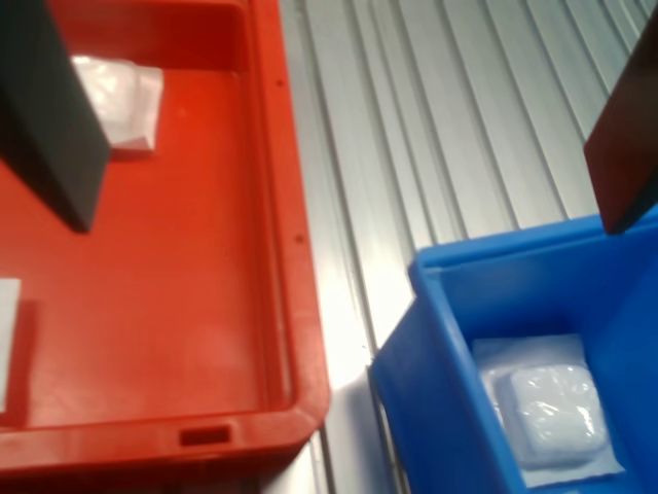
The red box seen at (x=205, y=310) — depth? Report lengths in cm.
37.3 cm.
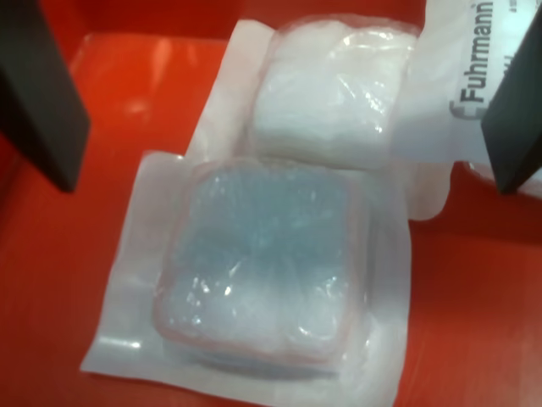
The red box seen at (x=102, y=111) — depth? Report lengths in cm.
20.0 cm.
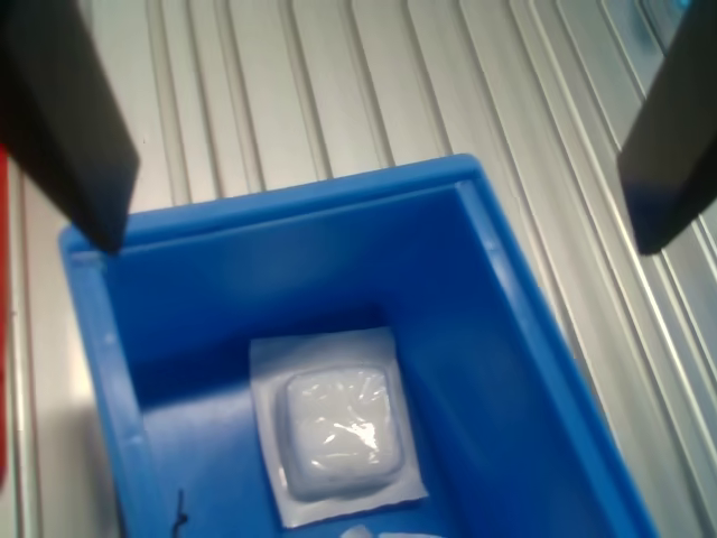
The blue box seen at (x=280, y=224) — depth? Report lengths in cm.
23.6 cm.
